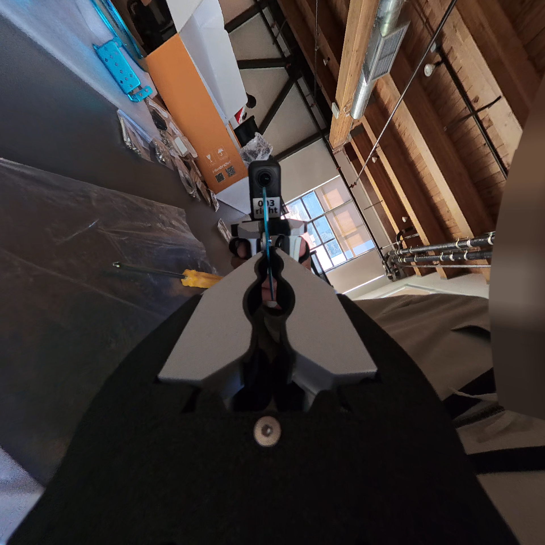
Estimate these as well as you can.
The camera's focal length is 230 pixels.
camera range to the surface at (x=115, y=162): 207 millimeters
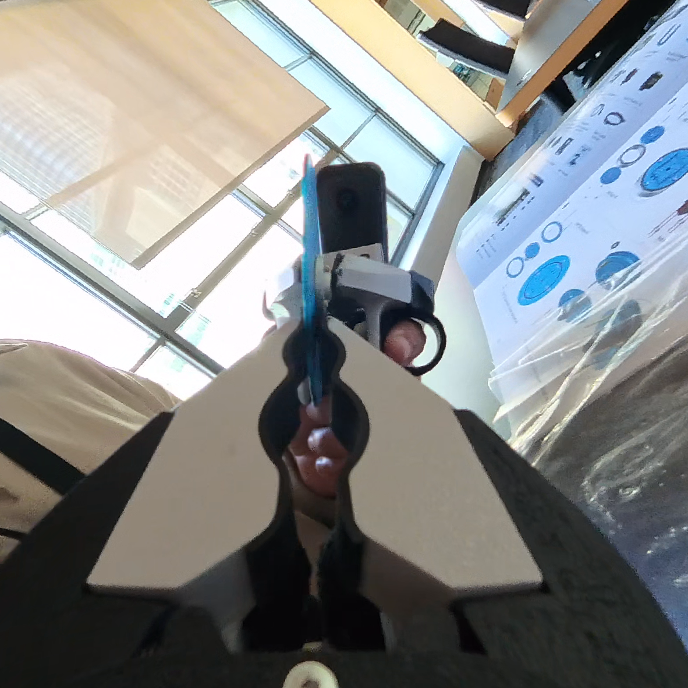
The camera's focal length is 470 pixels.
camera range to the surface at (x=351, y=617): 191 millimeters
